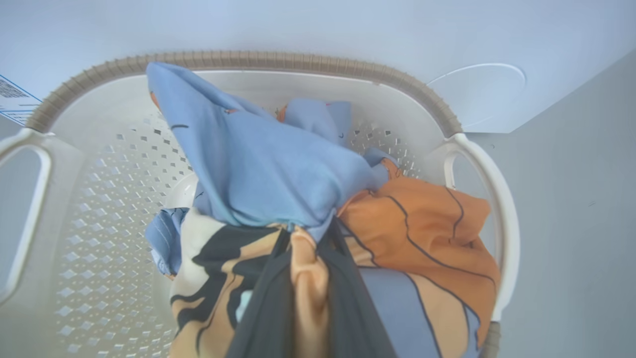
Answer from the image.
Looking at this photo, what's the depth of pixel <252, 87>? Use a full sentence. Pixel <252, 87> sits 18.4 centimetres from the camera.
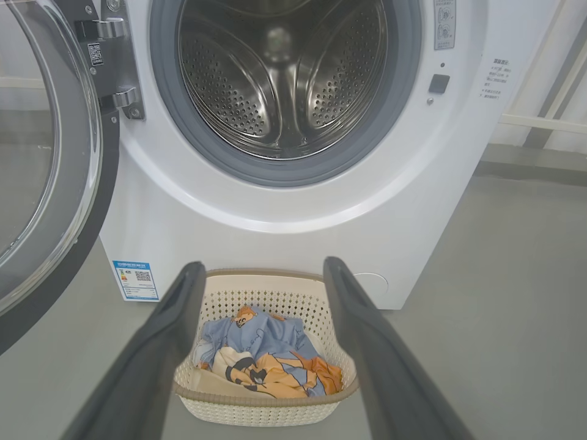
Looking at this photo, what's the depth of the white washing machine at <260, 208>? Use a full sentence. The white washing machine at <260, 208> sits 47.9 centimetres from the camera.
